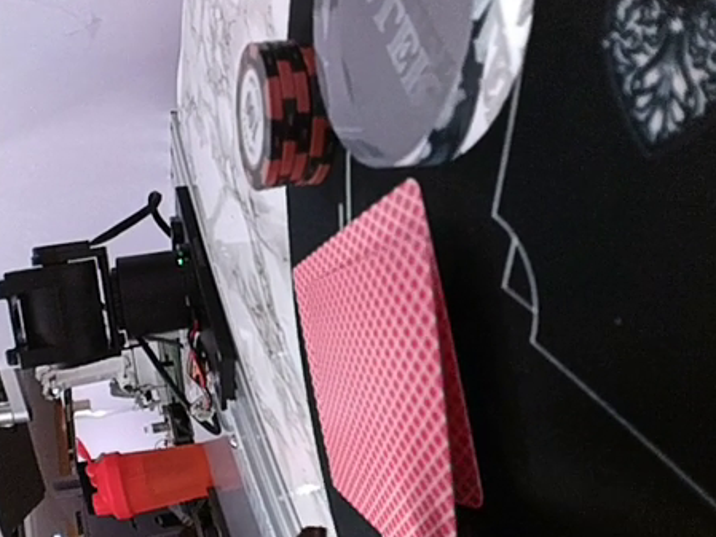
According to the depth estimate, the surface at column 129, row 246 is 63.0 centimetres from the camera.
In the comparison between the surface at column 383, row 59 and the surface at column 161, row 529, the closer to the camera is the surface at column 383, row 59.
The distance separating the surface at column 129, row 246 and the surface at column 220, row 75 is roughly 41.4 centimetres.
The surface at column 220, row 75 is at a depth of 27.7 centimetres.
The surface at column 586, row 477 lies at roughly 6.8 centimetres from the camera.
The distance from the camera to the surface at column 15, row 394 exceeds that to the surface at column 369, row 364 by 65.3 centimetres.
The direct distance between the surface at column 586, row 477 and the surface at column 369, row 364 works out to 5.8 centimetres.
